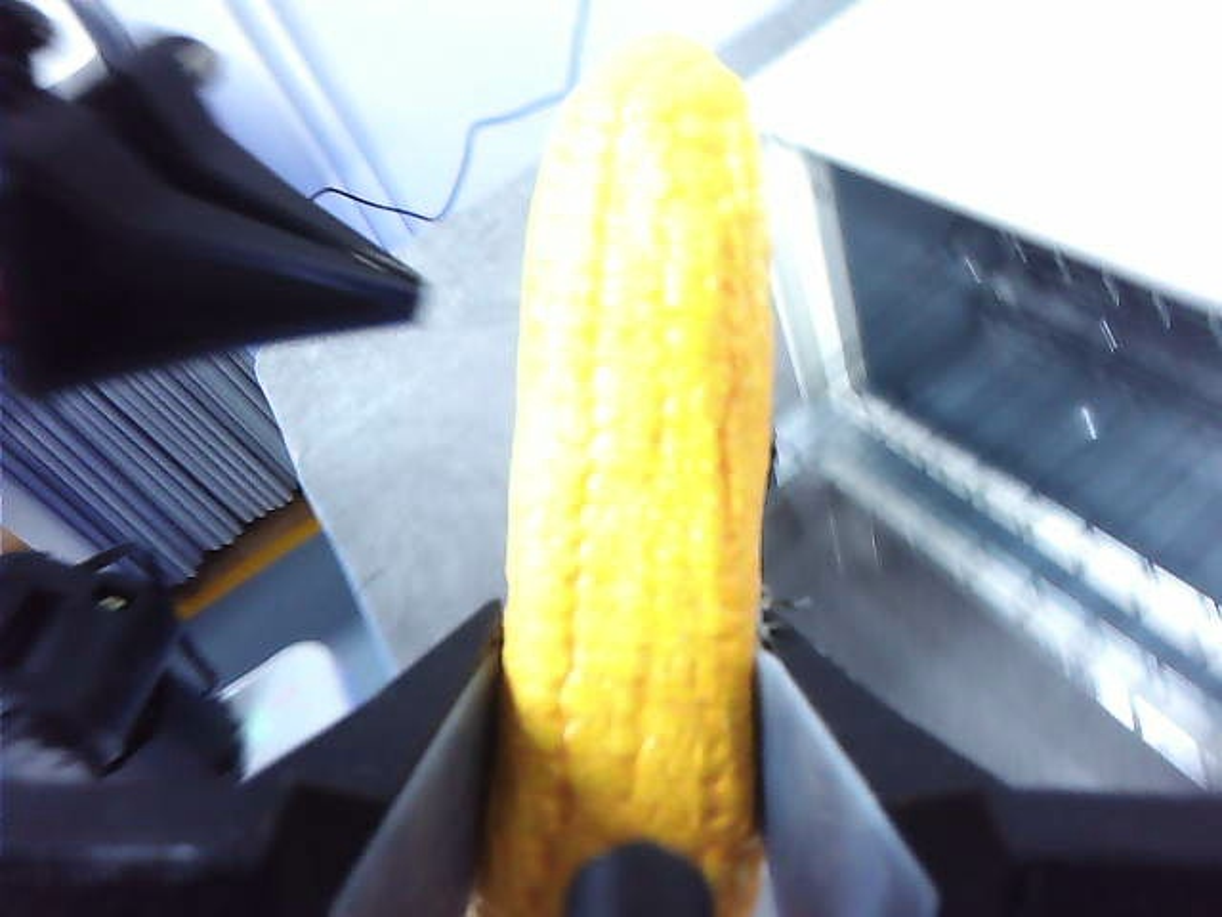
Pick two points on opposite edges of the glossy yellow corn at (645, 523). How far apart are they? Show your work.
Physical span ≈ 10.0 cm
Endpoints: (622, 840), (681, 38)
Span in pixels = √((681 - 622)² + (840 - 38)²) = 804 px
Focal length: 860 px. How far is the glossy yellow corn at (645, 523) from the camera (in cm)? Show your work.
Distance = focal length × physical span / span in pixels = 860 × 10.0 / 804 = 10.7 cm
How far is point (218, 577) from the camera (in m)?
1.66
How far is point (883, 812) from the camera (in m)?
0.08
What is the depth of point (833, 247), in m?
0.36
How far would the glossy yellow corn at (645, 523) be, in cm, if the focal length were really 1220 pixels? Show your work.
Distance = focal length × physical span / span in pixels = 1220 × 10.0 / 804 = 15.2 cm
